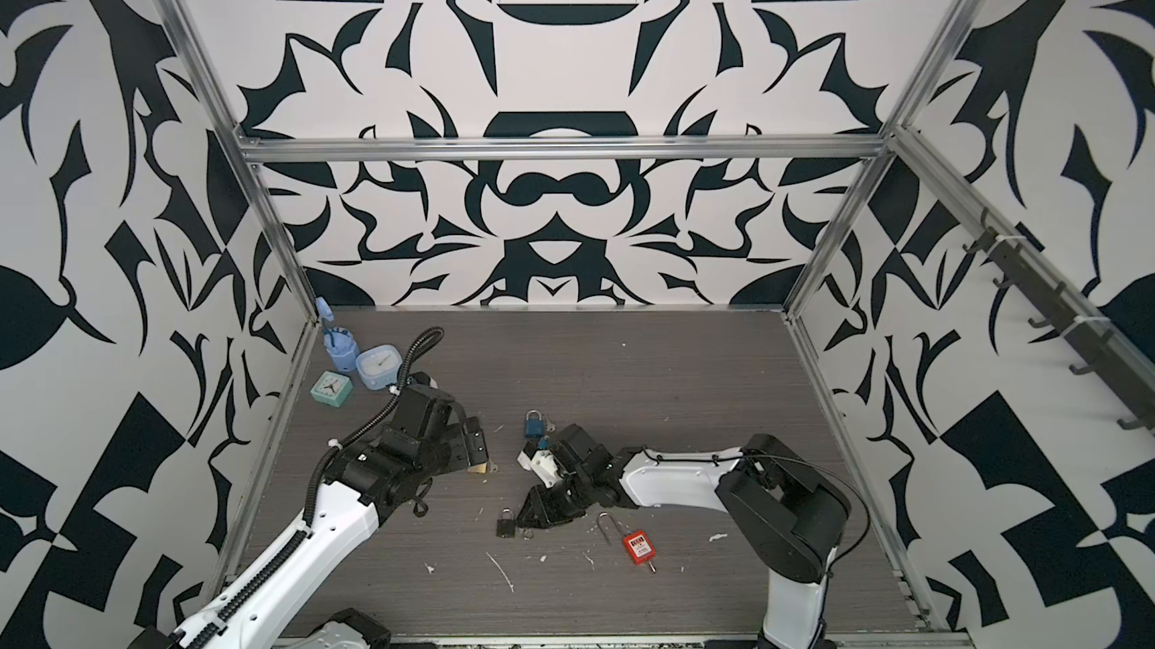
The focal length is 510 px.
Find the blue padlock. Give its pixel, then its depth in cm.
(533, 428), 101.7 cm
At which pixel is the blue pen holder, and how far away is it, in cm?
(342, 347), 106.1 cm
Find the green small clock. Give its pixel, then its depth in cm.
(331, 388), 105.7 cm
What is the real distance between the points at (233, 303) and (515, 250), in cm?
58.5
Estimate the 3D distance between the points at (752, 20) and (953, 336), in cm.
60.1
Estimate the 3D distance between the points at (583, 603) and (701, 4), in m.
0.966
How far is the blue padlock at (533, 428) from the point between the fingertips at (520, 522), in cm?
19.5
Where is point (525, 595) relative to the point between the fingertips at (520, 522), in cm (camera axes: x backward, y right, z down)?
6.3, 0.9, 9.9
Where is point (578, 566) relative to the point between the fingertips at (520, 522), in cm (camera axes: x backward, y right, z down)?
3.0, 9.8, 6.6
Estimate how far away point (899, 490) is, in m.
0.939
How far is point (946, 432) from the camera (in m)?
0.829
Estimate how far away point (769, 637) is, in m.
0.652
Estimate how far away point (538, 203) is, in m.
1.075
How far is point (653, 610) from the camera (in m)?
0.816
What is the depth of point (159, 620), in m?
0.762
